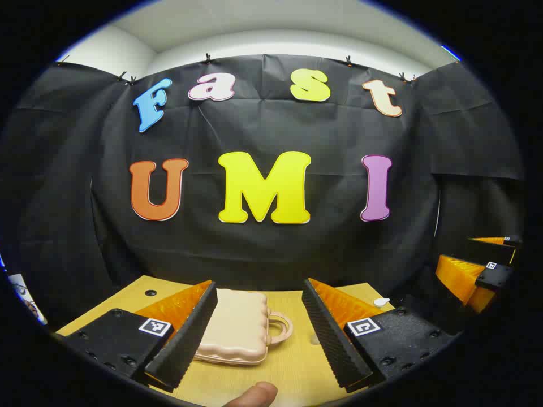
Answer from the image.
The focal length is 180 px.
Depth estimate for the spot at 348,238, please.
=> About 66.0 centimetres.
What's the distance between the spot at 413,234 and the spot at 396,228?
=> About 12.5 centimetres.
the depth at the spot at 338,264?
=> About 66.7 centimetres.
camera to the spot at 413,234 distance pls
=> About 63.7 centimetres.
Let me know the depth of the spot at 218,172.
=> About 63.0 centimetres.
